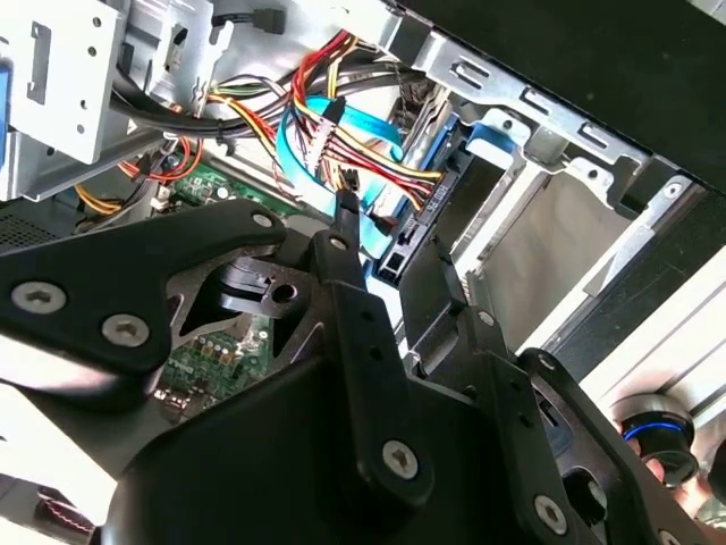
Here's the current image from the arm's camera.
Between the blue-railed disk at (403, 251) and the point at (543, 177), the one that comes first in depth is the blue-railed disk at (403, 251).
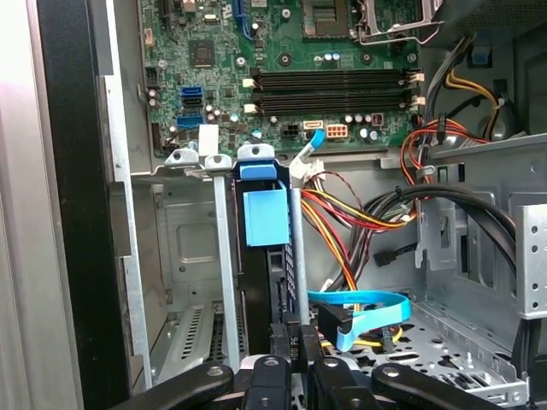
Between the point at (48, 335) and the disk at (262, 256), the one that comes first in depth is the disk at (262, 256).
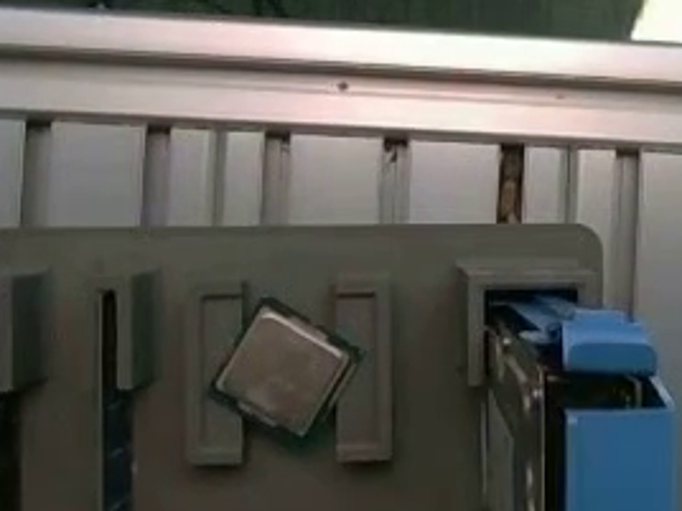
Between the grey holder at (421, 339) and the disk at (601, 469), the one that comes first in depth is the disk.
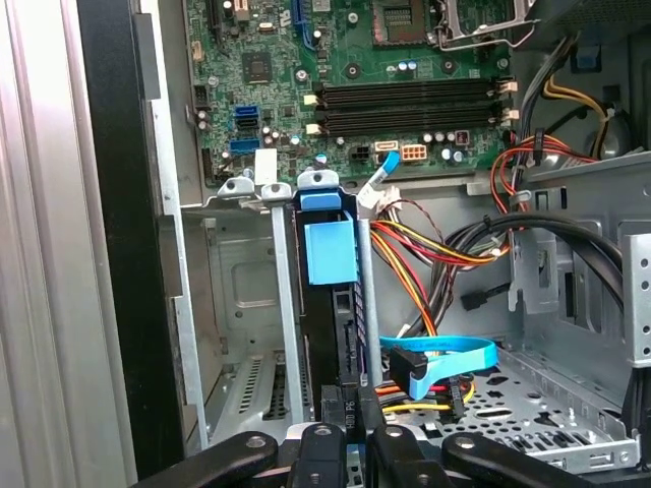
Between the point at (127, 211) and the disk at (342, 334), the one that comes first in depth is the point at (127, 211).
